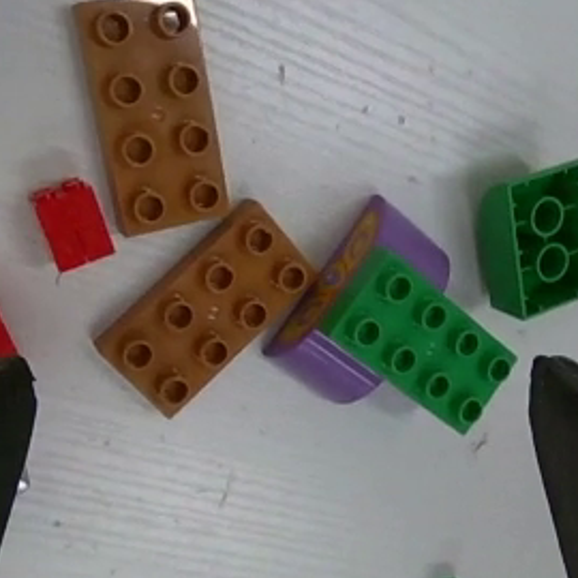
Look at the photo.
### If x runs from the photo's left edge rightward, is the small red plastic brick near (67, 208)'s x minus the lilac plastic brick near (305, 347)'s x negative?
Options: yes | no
yes

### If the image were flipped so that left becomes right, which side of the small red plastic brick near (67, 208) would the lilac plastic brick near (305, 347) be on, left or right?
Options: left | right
left

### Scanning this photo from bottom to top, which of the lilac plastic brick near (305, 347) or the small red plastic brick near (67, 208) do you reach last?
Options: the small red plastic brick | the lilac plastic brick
the small red plastic brick

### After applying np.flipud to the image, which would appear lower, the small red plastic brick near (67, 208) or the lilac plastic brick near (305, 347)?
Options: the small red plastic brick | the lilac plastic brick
the small red plastic brick

